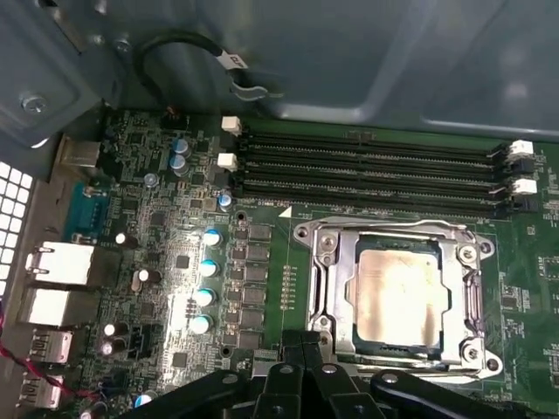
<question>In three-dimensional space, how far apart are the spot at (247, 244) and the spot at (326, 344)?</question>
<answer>6.0 cm.</answer>
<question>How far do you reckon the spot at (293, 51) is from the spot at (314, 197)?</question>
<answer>7.1 cm.</answer>
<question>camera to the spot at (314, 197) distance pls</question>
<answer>18.1 cm.</answer>
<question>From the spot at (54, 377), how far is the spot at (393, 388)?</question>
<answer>13.8 cm.</answer>
